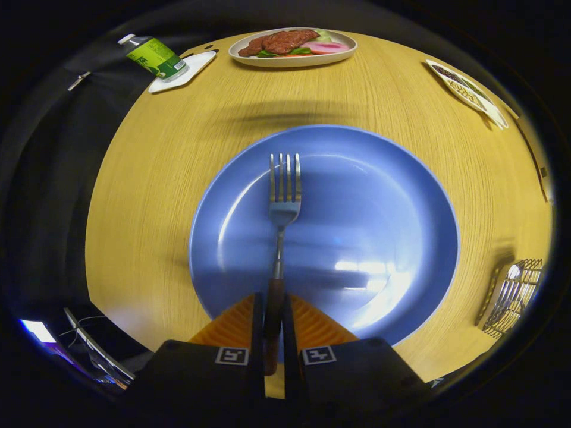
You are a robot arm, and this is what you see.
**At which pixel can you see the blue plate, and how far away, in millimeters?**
399,238, 127 millimetres

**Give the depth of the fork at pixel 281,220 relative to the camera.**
140 millimetres.

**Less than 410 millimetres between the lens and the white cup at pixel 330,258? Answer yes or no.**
Not found.

